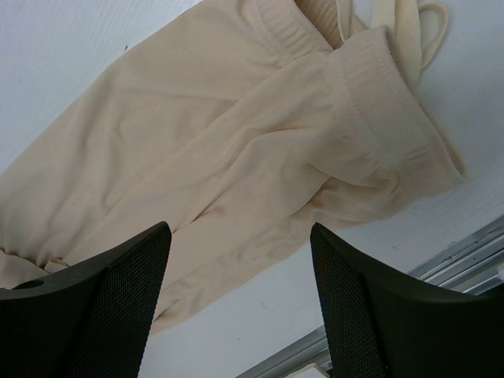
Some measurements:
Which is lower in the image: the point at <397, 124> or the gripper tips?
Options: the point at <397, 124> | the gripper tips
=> the gripper tips
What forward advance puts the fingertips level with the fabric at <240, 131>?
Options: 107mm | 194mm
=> 107mm
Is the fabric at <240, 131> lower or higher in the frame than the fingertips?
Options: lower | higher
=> higher
